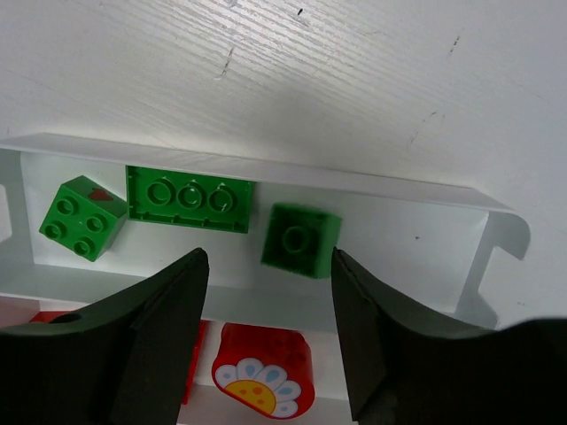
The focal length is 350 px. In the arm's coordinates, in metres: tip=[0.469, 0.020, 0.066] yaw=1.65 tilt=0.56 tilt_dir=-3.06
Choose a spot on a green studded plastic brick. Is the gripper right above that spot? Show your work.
Green studded plastic brick: at (302, 238)
Where the gripper would land: (272, 228)
Gap right in the image ≈ 0.016 m
Gap up in the image ≈ -0.002 m
Image right, in the arm's axes = (cos(yaw), sin(yaw)) = (cos(1.65), sin(1.65)) = (-0.079, 0.997)
Image up, in the arm's axes = (-sin(yaw), cos(yaw)) = (-0.997, -0.079)
Move = gap right * image right + gap up * image up = 0.016 * (-0.079, 0.997) + (-0.002) * (-0.997, -0.079) = (0.001, 0.016) m
New position = tip + move = (0.469, 0.020) + (0.001, 0.016) = (0.470, 0.036) m
Length of the move = sqrt(0.001^2 + 0.016^2) = 0.016 m
Lined up (within 0.02 m)? 0.016 < 0.02, so yes
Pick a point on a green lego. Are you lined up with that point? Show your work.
Green lego: at (164, 197)
Where the gripper would land: (272, 228)
Gap right in the image ≈ -0.057 m
Gap up in the image ≈ 0.016 m
Image right, in the arm's axes = (cos(yaw), sin(yaw)) = (cos(1.65), sin(1.65)) = (-0.079, 0.997)
Image up, in the arm's axes = (-sin(yaw), cos(yaw)) = (-0.997, -0.079)
Move = gap right * image right + gap up * image up = -0.057 * (-0.079, 0.997) + 0.016 * (-0.997, -0.079) = (-0.011, -0.058) m
New position = tip + move = (0.469, 0.020) + (-0.011, -0.058) = (0.458, -0.038) m
Length of the move = sqrt((-0.011)^2 + (-0.058)^2) = 0.059 m
Lined up (within 0.02 m)? 0.059 >= 0.02, so no
